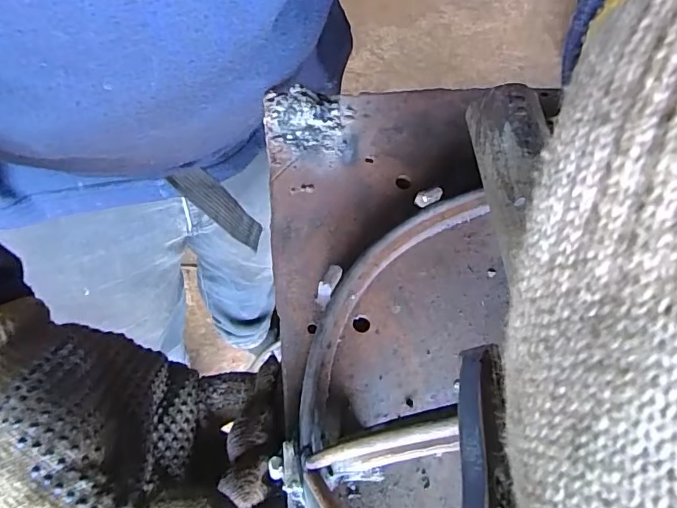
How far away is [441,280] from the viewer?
0.225 meters

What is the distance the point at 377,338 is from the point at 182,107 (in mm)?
142

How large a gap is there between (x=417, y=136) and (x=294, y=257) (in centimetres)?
9.6

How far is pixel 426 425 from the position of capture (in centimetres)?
11.9

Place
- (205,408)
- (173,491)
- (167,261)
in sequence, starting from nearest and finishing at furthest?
(173,491) → (205,408) → (167,261)

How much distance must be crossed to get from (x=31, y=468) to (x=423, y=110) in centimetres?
23.4

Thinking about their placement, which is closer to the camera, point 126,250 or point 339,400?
point 339,400

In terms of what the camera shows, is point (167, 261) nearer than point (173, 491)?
No

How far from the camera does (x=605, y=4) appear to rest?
73mm

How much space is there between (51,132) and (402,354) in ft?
0.588

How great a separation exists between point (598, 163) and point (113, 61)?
19.4cm

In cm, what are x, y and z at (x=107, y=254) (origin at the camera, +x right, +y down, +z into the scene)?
(-20.2, 0.0, 42.5)

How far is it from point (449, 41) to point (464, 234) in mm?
1381

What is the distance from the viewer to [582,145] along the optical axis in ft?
0.212

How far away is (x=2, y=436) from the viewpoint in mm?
155

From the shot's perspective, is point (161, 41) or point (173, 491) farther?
point (161, 41)

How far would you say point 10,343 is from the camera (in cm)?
18.6

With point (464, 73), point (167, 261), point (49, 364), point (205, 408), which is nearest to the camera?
point (49, 364)

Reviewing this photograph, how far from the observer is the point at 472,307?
8.68 inches

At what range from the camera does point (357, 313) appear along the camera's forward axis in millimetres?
215

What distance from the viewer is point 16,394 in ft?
0.544

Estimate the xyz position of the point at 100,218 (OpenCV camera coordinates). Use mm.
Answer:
(-190, -29, 391)

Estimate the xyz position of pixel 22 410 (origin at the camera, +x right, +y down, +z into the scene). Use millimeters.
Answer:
(-104, 51, 161)
